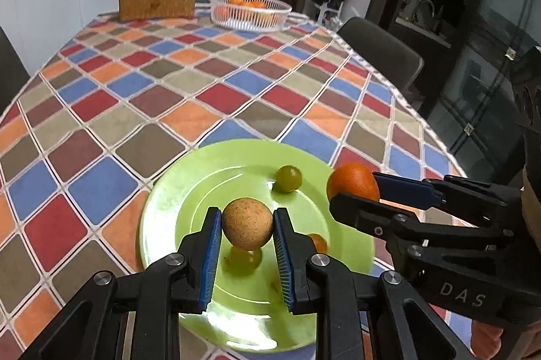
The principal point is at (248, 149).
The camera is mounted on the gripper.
Query: Give three numbers, x, y, z, in meters: the position of the green grape relative to the camera, with axes x right, y down, z forward.
Result: (0.042, 0.025, 0.245)
